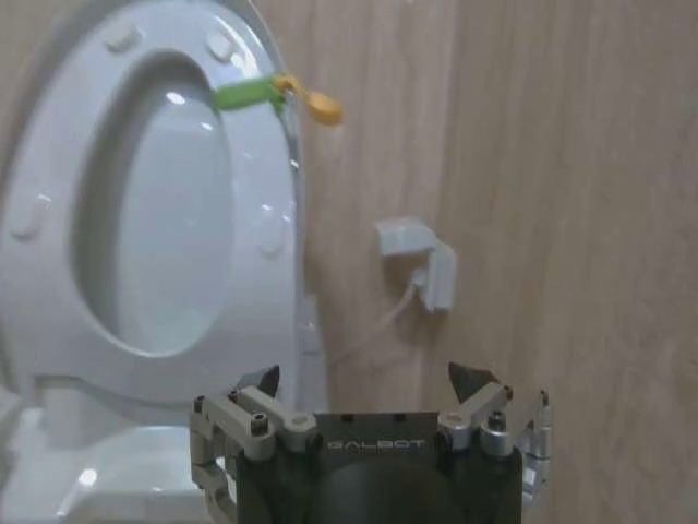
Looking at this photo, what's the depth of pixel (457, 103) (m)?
0.717 metres
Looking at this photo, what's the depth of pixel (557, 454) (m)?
0.406 metres
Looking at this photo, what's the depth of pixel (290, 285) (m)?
0.414 metres
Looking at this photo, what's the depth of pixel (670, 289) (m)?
0.285 metres
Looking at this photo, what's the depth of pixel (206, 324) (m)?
0.447 metres
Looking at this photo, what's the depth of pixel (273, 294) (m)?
0.415 metres
